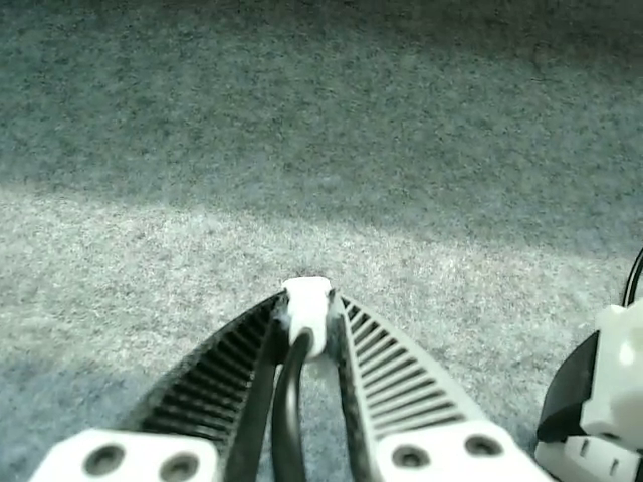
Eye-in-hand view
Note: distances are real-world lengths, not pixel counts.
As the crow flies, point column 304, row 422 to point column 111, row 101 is 18.8 cm.
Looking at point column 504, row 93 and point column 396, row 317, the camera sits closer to point column 396, row 317.
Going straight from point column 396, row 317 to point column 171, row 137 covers 14.5 cm.
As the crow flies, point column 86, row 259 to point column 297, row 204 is 9.9 cm.
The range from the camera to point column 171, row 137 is 23.4 cm.
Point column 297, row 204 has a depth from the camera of 22.6 cm.
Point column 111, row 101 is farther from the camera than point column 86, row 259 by 3.9 cm.
